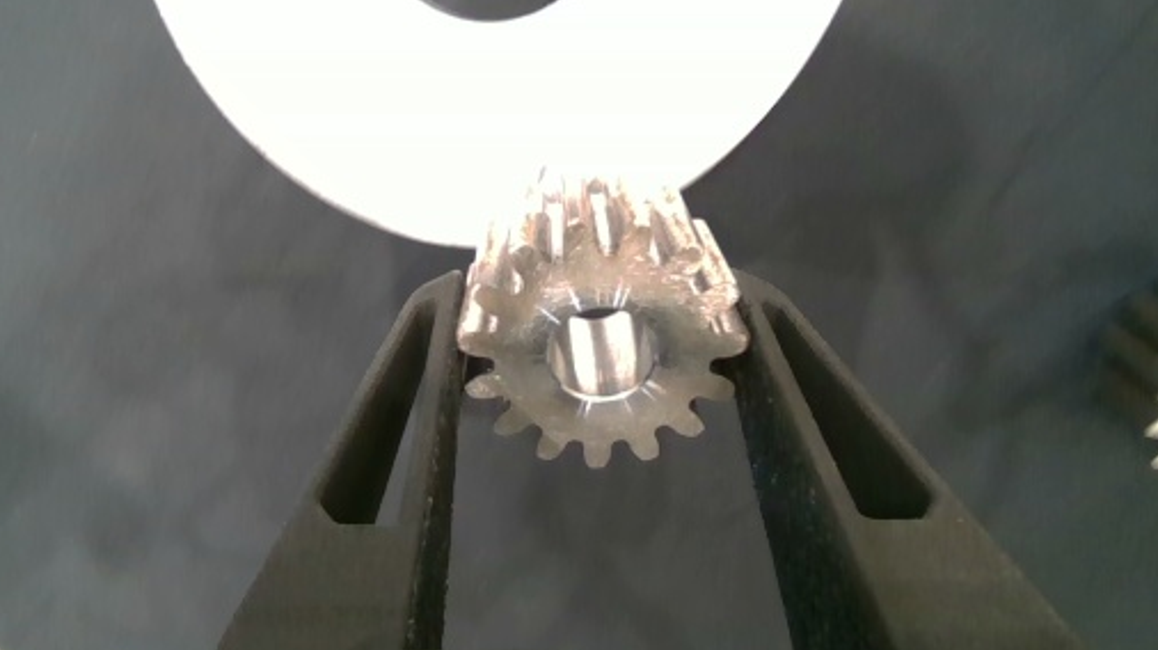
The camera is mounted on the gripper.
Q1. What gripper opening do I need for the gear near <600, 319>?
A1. I'd put it at 4.0 centimetres.

